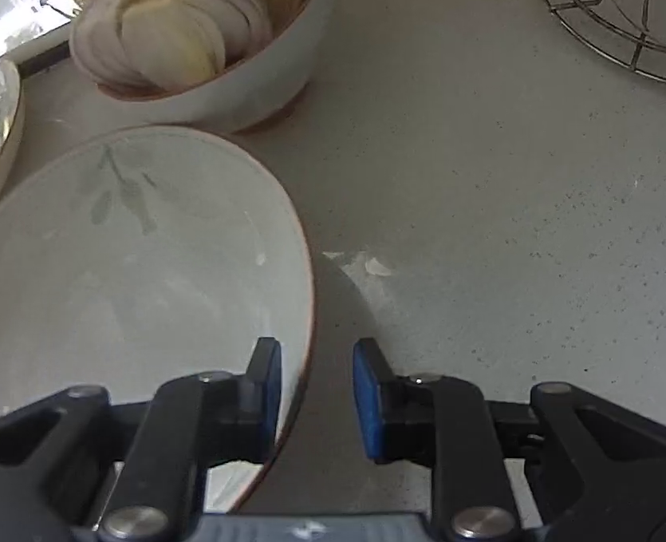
Distance of the white plate at pixel (112,292) from the lens? No need to be exact.
=> approximately 22 cm
In terms of depth, which comes first from the camera: the spot at pixel (584,421) or the spot at pixel (625,262)?
=> the spot at pixel (584,421)
Any idea how far the spot at pixel (68,531) is from the white plate at pixel (112,292)? No need to be exact.
=> approximately 17 cm
Is it the case that the spot at pixel (447,170) is closer to the camera than the spot at pixel (68,531)? Yes or no?
=> no
Would you say the spot at pixel (507,130) sits under 15 cm away from the camera? Yes or no?
=> no
